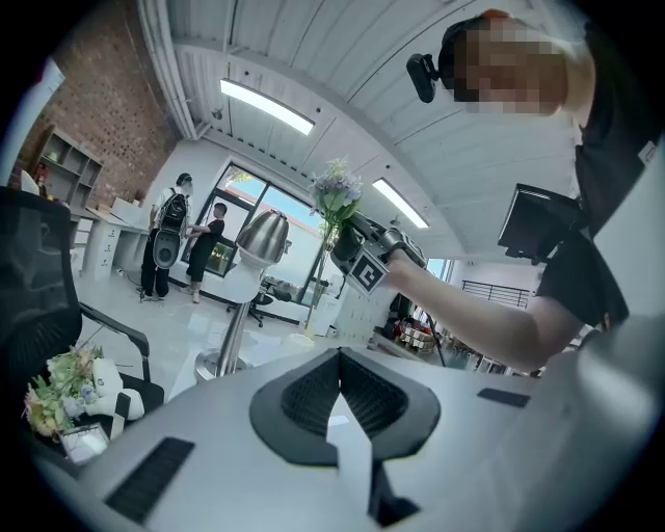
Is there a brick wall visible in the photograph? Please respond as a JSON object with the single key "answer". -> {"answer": "yes"}
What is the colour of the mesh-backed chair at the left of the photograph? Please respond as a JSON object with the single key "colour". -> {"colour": "black"}
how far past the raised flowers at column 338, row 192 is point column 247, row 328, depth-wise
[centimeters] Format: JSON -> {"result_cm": 178}
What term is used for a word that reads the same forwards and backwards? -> Such a word is called a palindrome.
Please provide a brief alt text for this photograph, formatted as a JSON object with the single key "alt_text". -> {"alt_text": "Fisheye view of a bright indoor workspace in which a person wearing a head-mounted device reaches across the scene, with other people standing in the background."}
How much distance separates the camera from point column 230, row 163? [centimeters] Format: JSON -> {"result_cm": 246}
